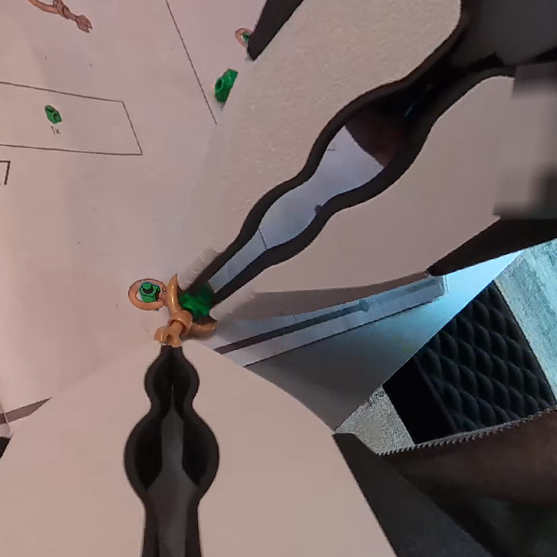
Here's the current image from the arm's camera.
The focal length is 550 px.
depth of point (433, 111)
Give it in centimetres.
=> 13.3 centimeters.
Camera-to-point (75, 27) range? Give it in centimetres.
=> 17.3 centimeters.
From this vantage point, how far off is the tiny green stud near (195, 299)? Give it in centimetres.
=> 15.3 centimeters.
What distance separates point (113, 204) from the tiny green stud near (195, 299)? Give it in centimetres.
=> 3.5 centimeters.
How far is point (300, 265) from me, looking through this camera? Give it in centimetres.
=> 14.1 centimeters.
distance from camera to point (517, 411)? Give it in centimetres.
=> 34.5 centimeters.
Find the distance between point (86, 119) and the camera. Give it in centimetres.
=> 16.1 centimeters.
